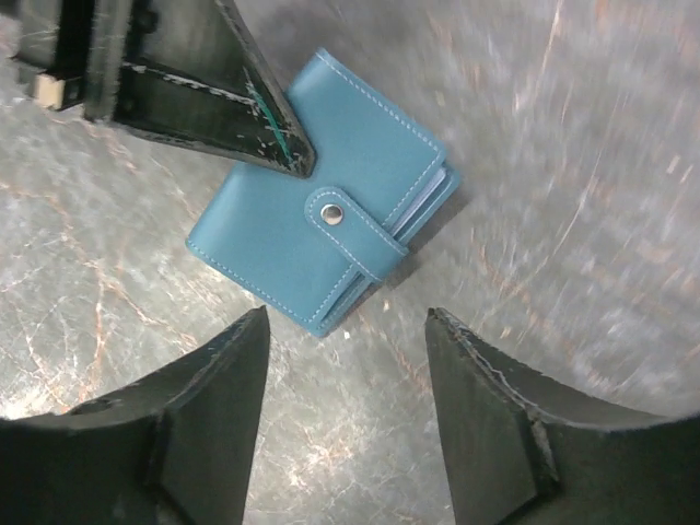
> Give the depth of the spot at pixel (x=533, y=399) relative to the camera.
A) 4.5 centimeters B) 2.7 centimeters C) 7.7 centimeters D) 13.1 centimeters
C
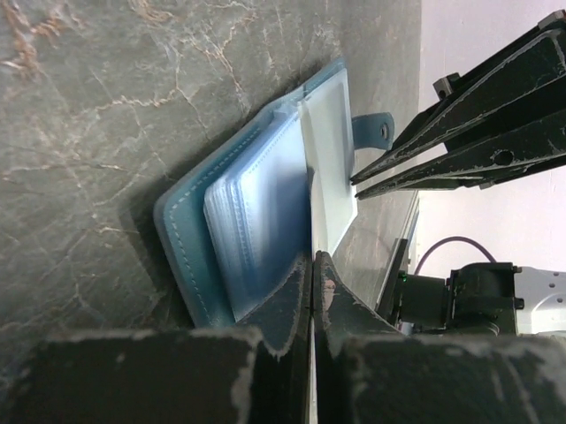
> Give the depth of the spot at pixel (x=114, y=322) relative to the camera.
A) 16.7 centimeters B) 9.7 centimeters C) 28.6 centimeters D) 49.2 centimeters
B
